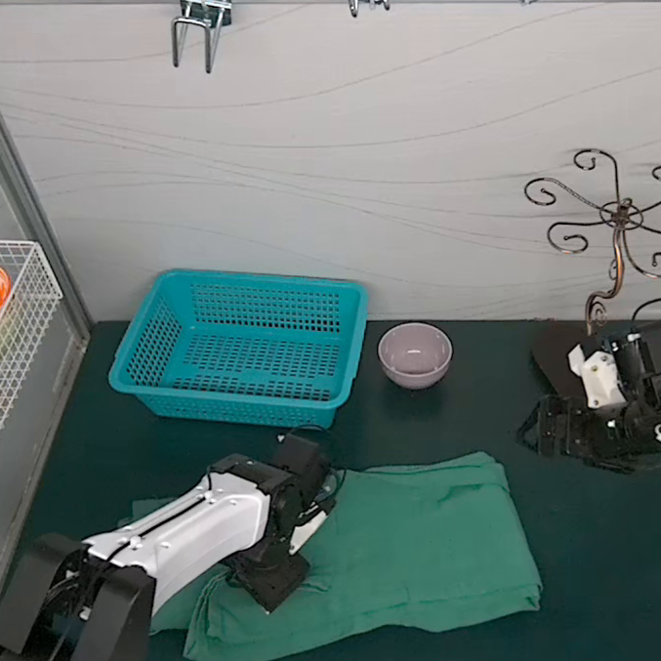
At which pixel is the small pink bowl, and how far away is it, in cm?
(414, 354), 114.5 cm
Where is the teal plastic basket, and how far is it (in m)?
(295, 340), 1.201 m
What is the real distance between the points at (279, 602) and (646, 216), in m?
0.660
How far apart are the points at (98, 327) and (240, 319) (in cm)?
26.1
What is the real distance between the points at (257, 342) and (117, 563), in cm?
74.3
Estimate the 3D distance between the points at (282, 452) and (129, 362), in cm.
40.6
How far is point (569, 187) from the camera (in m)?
0.942
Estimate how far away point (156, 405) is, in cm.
106.9
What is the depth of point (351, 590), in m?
0.891
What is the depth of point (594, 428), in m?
0.748
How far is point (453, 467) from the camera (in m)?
1.016
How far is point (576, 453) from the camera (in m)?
0.751
